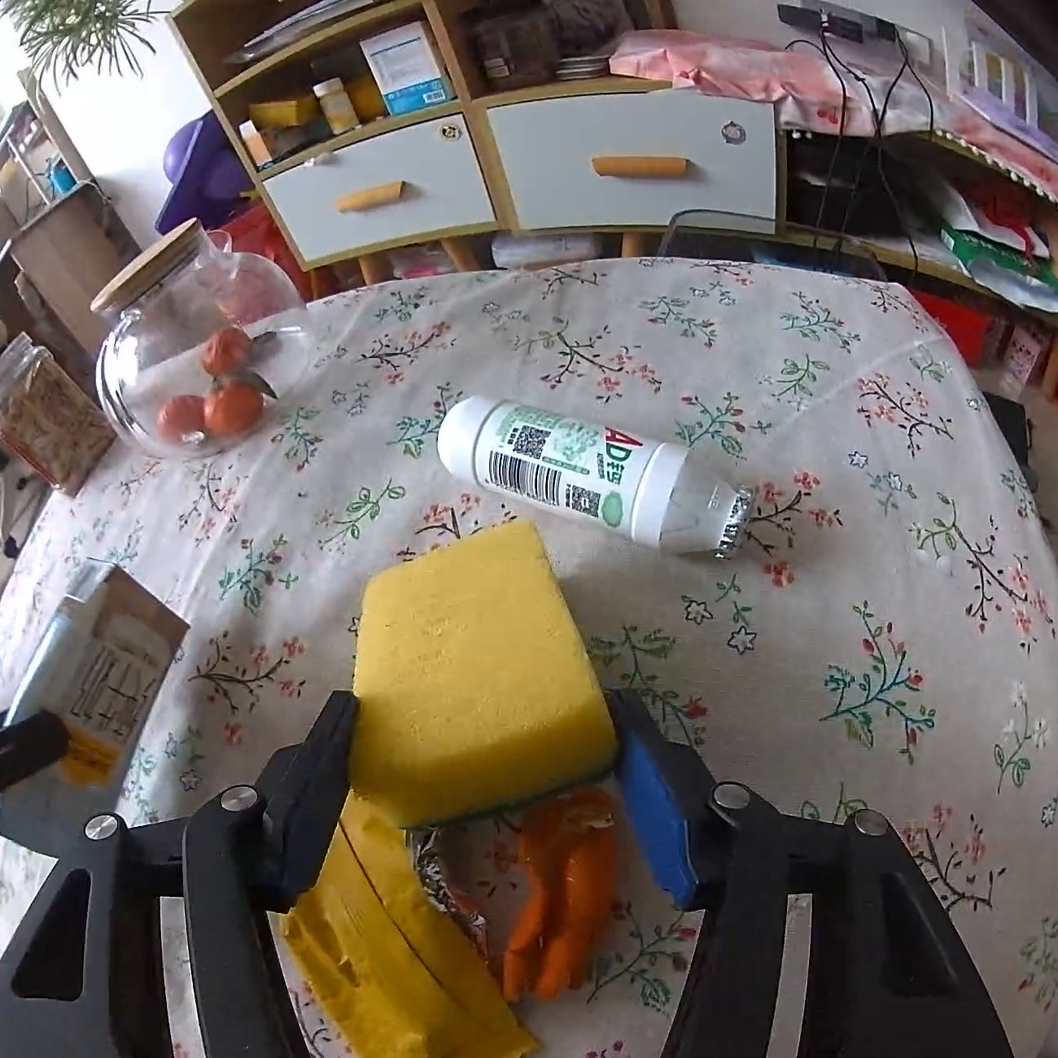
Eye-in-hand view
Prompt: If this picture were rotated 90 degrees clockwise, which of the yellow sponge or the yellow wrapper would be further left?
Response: The yellow wrapper

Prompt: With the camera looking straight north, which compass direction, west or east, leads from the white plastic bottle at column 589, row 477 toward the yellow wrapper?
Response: West

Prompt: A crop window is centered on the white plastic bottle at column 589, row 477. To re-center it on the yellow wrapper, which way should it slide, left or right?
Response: Left

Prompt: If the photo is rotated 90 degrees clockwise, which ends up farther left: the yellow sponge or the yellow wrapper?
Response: The yellow wrapper

